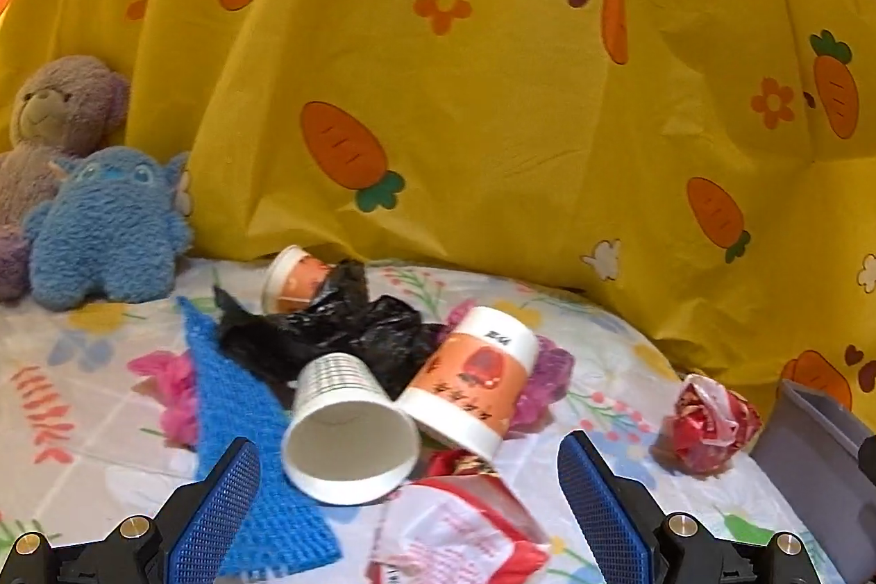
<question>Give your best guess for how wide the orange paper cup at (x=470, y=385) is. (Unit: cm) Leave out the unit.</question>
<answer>5.7</answer>
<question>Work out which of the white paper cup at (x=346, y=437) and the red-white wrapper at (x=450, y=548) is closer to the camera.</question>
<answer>red-white wrapper</answer>
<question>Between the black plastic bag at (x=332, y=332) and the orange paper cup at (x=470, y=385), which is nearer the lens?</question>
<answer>orange paper cup</answer>
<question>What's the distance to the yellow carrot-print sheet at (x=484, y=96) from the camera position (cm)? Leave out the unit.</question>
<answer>42.1</answer>
